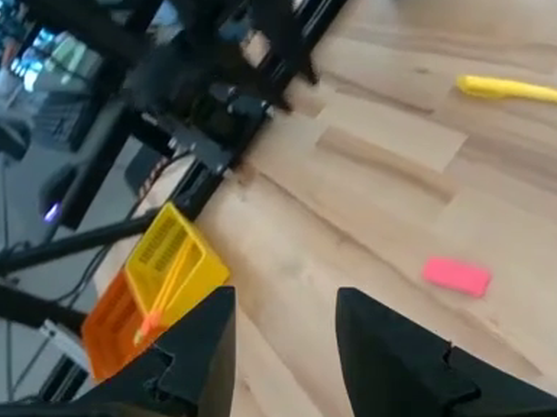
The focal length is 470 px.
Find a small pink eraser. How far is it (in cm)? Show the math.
Location: (455, 274)
Opposite edges: (426, 266), (487, 284)
Apparent span = √((487 − 426)² + (284 − 266)²) = 64 px
Actual span ≈ 5.0 cm
Depth = focal length × actual span / apparent span = 470 × 5.0 / 64 = 36.7 cm
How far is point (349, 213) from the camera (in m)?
0.48
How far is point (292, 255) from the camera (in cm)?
51.4
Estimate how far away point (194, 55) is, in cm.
31.1
